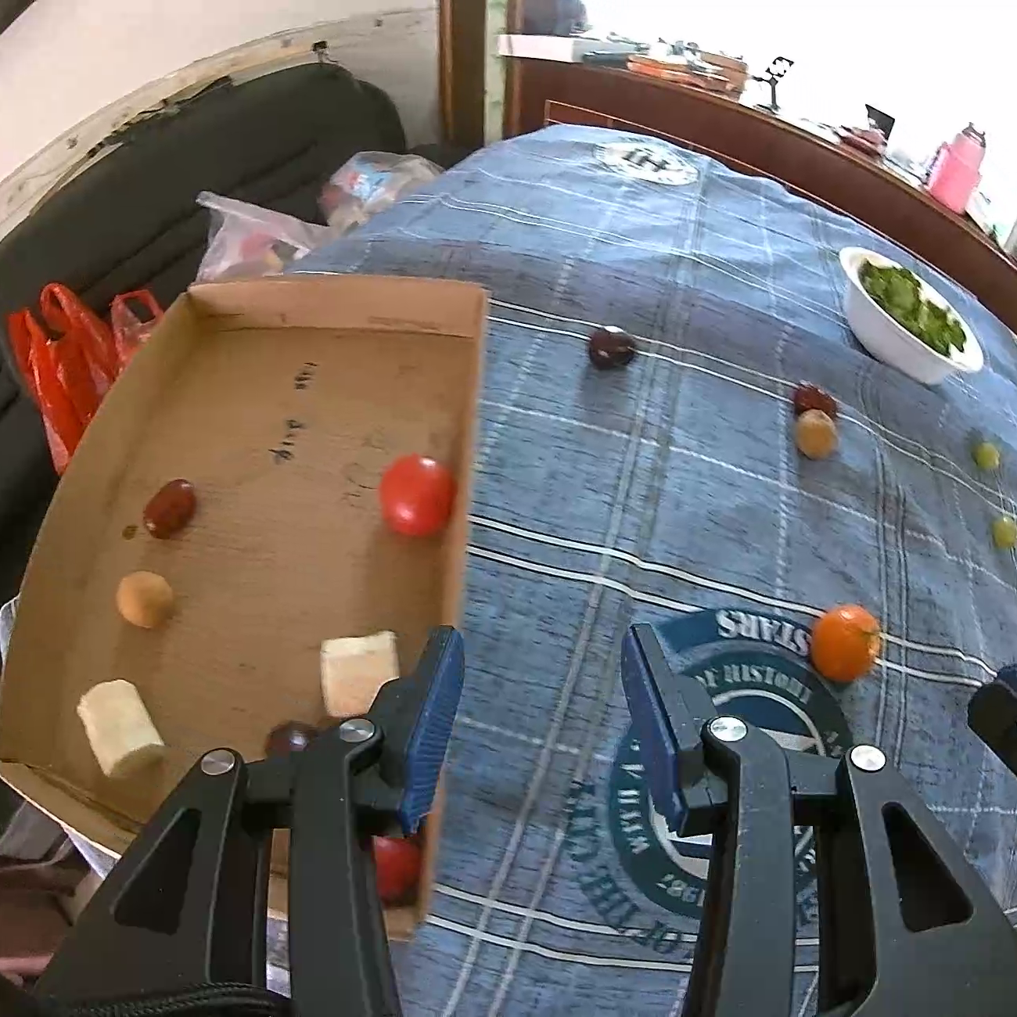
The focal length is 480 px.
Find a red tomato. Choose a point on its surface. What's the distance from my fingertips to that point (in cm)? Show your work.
Where the fingertips would meet: at (540, 638), depth ≈ 13.1 cm
Red tomato: at (417, 495), depth ≈ 18.8 cm
Ahead = object depth - fingertip depth = 18.8 - 13.1 = 5.7 cm
Right of the fingertips ≈ -4.9 cm
Down from the fingertips ≈ -4.2 cm
Distance = sqrt(ahead^2 + right^2 + down^2) = sqrt(5.7^2 + (-4.9)^2 + (-4.2)^2) = 8.6 cm
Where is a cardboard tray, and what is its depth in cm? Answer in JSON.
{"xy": [268, 376], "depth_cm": 23.8}
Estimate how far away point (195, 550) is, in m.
0.181
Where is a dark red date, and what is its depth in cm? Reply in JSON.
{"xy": [170, 509], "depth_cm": 17.4}
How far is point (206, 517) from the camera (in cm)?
19.0
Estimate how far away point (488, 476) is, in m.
0.228
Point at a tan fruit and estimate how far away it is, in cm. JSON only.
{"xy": [143, 599], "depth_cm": 14.7}
